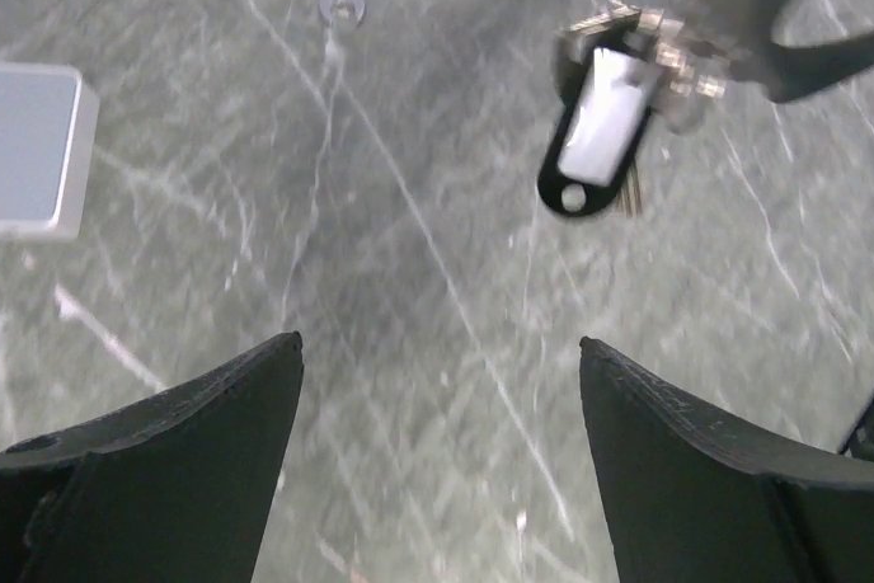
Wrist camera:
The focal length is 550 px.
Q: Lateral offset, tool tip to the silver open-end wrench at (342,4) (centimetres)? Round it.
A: 8 centimeters to the left
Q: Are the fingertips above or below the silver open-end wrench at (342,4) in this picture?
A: below
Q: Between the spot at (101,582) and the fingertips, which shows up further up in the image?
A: the fingertips
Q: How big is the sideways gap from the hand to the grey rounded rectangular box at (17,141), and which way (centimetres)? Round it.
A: 26 centimeters to the left
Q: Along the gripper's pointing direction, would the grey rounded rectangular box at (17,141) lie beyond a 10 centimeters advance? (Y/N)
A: Y
